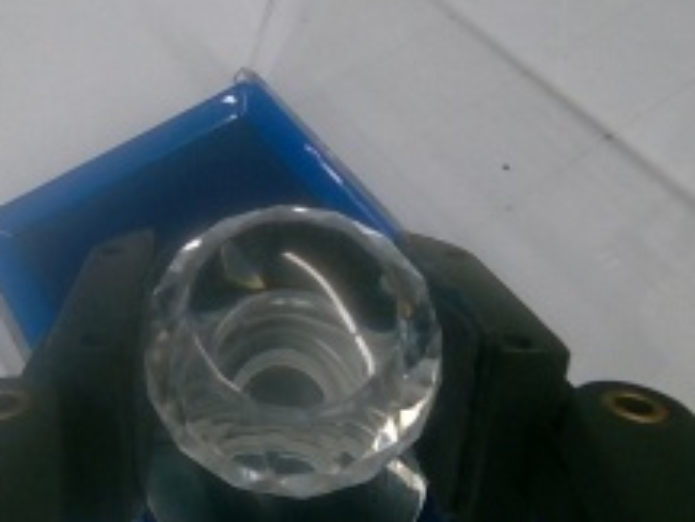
proximity winner pixel (459, 33) vs pixel (664, 453) - Pixel (664, 453).
range to pixel (514, 472) - 8.2 centimetres.
depth order pixel (542, 379) vs pixel (286, 113) - farther - Pixel (286, 113).
lens-to-pixel (225, 97) distance - 18.0 centimetres.
measured depth of pixel (424, 152) - 19.6 centimetres.
